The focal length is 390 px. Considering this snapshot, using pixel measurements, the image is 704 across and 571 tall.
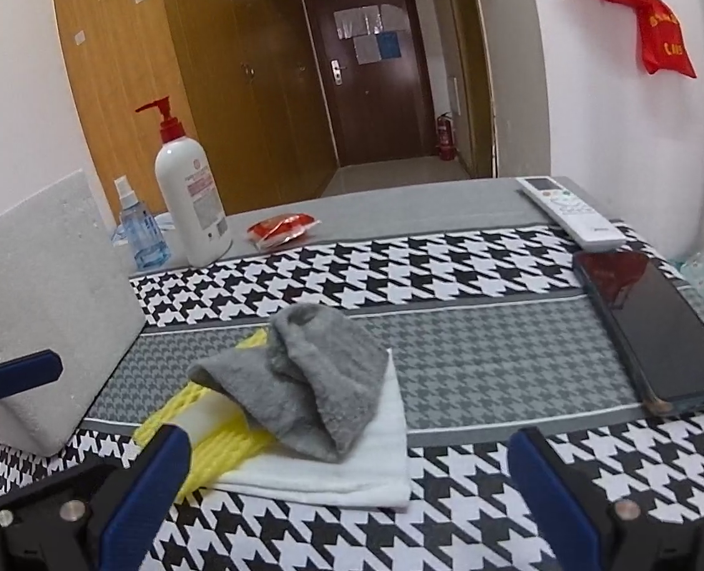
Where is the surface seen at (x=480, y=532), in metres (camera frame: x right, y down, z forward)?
(0.054, 0.100, 0.127)

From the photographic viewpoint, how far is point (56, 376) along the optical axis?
6.38 inches

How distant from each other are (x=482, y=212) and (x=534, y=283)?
0.150m

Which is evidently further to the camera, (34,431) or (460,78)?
(460,78)

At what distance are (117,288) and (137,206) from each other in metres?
0.181

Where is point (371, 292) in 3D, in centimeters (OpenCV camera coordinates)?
(1.5, 0.6, 29.8)

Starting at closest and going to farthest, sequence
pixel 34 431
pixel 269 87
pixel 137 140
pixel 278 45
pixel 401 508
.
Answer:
pixel 401 508 → pixel 34 431 → pixel 137 140 → pixel 269 87 → pixel 278 45

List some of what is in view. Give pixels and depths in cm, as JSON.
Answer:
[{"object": "table", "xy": [473, 194], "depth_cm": 45.0}, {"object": "big white foam block", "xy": [30, 306], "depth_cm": 19.2}, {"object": "dark phone", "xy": [654, 325], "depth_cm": 18.6}, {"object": "pump bottle", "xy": [192, 194], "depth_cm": 37.8}, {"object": "white folded cloth", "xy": [348, 474], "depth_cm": 15.8}, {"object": "cloth mat", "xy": [473, 518], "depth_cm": 13.3}]

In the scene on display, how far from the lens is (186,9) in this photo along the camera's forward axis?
3.882ft

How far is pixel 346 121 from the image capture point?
359.3cm

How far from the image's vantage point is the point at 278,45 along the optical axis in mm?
2294

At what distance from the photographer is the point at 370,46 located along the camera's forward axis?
3.165 meters

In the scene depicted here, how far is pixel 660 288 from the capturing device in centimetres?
21.4

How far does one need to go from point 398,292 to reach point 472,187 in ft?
0.820

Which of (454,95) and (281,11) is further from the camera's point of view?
(454,95)

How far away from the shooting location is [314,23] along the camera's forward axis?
307.5 cm

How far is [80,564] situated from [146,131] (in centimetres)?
166.2

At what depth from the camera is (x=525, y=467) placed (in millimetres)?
91
